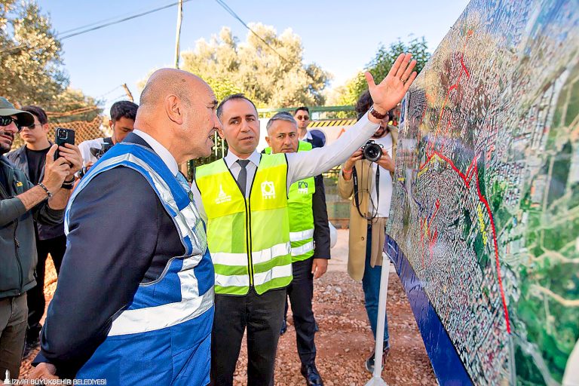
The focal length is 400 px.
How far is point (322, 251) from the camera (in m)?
2.405
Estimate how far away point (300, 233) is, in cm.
232.5
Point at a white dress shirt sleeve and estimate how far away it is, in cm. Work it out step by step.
Position in the image: (329, 152)
Edges: (287, 176), (378, 124)
Span in the image = sqrt((378 - 287)^2 + (176 - 124)^2) = 105 px
Real span: about 45.7 cm
Depth = focal length * real span / span in the image = 400 * 45.7 / 105 = 174.1 cm
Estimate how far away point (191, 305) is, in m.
1.236
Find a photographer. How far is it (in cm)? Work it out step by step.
Position in the image: (369, 211)
Edges: (367, 369), (369, 93)
Span in the image = sqrt((369 - 367)^2 + (369 - 93)^2) = 276 px
Real span: about 166.2 cm
Depth = focal length * real span / span in the image = 400 * 166.2 / 276 = 240.9 cm
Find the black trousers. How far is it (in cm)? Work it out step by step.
Position in the image: (39, 287)
Edges: (28, 341), (54, 237)
Span in the image = sqrt((54 - 28)^2 + (341 - 237)^2) = 107 px
Real span: about 74.1 cm
Depth = focal length * real span / span in the image = 400 * 74.1 / 107 = 277.0 cm
